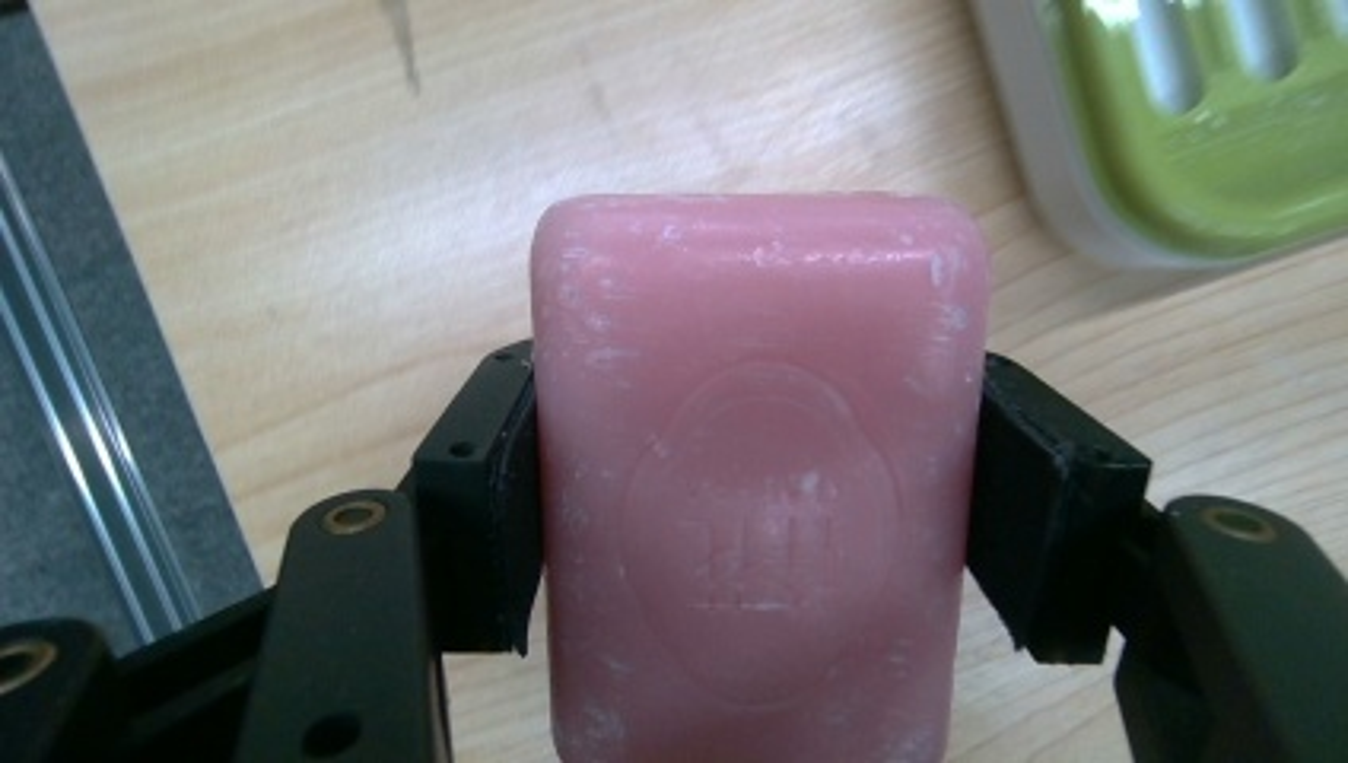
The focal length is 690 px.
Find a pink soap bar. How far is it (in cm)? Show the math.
Location: (761, 322)
Opposite edges: (545, 478), (968, 478)
Size in the image = 968 − 545 = 423 px
True size ≈ 4.8 cm
Depth = focal length × true size / size in the image = 690 × 4.8 / 423 = 7.8 cm
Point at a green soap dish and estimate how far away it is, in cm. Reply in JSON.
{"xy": [1177, 96], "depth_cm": 10.6}
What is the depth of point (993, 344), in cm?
14.3
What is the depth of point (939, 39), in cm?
13.7
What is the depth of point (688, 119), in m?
0.14
